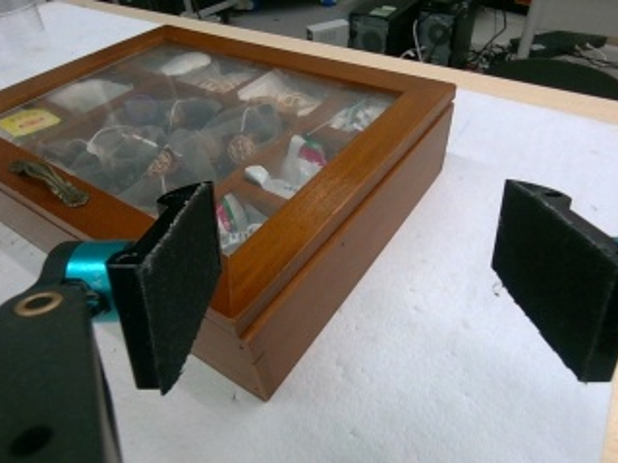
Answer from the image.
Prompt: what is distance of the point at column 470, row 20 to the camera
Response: 1669 mm

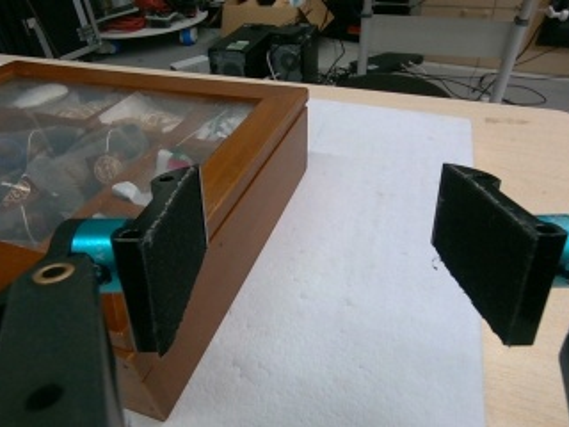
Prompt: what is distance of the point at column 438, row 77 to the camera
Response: 2116 mm

